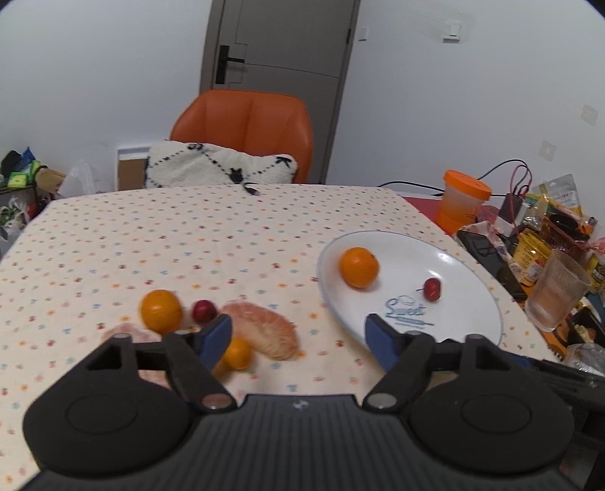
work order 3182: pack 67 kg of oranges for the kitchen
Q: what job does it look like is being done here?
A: it looks like fruit is being moved from the table onto the white dish.
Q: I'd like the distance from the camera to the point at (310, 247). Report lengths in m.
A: 0.360 metres
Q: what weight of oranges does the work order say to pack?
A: the work order says to pack 67 kg of oranges.
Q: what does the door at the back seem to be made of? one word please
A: wood
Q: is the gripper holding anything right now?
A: no, its jaws are open and it isn't holding anything.
